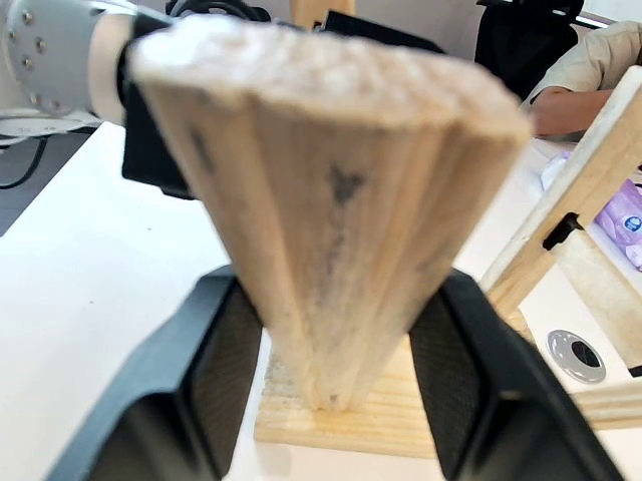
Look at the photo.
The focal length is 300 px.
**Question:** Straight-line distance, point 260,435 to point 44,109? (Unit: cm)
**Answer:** They're about 20.6 centimeters apart.

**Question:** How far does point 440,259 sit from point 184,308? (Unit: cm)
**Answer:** That's roughly 5.4 centimeters.

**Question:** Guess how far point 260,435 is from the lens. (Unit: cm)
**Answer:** Maybe 18.8 centimeters.

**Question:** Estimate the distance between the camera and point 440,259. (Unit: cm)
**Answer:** Roughly 6.3 centimeters from the viewpoint.

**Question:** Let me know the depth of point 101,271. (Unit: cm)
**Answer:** That's 26.3 centimeters.

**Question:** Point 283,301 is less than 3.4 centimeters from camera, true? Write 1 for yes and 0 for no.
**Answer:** 0

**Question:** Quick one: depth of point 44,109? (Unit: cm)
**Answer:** Somewhere near 13.9 centimeters.

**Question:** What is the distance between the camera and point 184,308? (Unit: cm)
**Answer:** I'd estimate 6.3 centimeters.

